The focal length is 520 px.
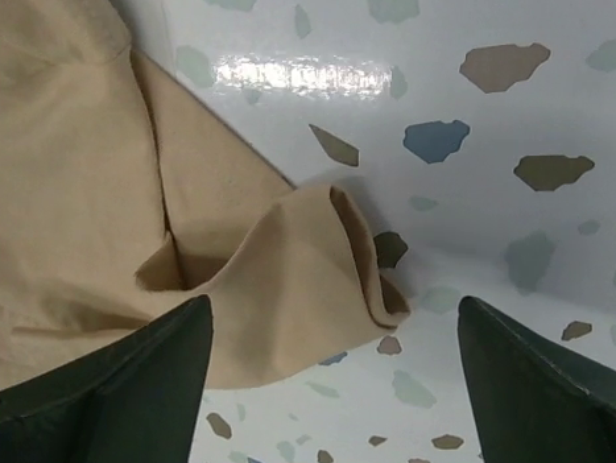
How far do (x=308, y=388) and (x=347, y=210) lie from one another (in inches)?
3.84

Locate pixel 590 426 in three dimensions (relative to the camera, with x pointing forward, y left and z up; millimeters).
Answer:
(69, -40, -27)

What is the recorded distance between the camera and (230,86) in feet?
0.543

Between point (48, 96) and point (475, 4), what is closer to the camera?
point (475, 4)

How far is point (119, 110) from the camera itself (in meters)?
0.175

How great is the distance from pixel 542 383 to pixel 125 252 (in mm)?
180

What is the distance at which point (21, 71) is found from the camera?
0.171 meters

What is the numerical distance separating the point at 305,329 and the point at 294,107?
7.8cm

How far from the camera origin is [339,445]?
0.235m

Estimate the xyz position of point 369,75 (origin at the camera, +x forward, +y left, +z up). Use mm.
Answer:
(144, -17, 43)

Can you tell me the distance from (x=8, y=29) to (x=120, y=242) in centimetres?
9.2

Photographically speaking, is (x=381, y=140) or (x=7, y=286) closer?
(x=381, y=140)

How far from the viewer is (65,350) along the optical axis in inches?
9.54

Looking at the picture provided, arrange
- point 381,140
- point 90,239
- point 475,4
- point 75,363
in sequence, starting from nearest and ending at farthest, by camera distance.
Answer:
point 75,363 < point 475,4 < point 381,140 < point 90,239

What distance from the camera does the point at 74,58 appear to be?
0.544 feet

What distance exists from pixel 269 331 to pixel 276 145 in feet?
0.228

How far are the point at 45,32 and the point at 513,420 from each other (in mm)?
162

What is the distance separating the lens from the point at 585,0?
4.45 inches

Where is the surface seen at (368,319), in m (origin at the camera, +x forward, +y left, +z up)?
(0.169, -0.020, -0.029)

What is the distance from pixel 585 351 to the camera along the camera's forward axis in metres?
0.156

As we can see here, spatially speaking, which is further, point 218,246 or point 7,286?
point 7,286

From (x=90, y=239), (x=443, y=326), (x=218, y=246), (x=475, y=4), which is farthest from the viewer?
(x=90, y=239)

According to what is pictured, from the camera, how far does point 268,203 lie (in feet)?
0.593
